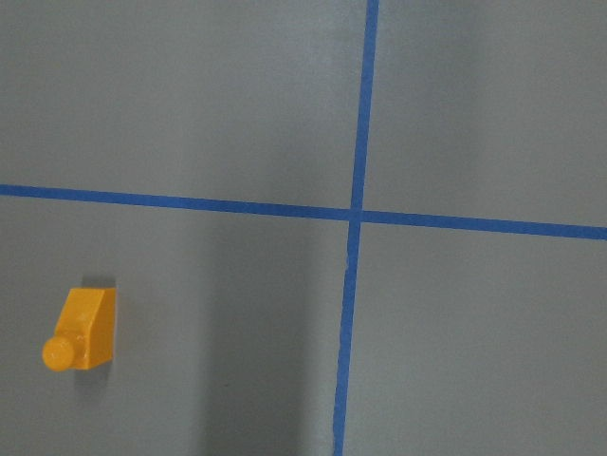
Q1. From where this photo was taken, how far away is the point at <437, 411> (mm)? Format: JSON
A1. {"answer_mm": 356}

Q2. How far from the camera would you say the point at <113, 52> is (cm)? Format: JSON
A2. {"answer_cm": 40.1}

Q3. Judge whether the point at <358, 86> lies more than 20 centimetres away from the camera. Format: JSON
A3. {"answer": true}

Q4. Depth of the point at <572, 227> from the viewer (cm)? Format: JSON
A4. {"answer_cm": 35.3}

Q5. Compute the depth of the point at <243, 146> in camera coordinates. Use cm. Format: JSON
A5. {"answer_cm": 38.4}

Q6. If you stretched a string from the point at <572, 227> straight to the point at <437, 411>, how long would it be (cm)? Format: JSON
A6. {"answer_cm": 18.4}

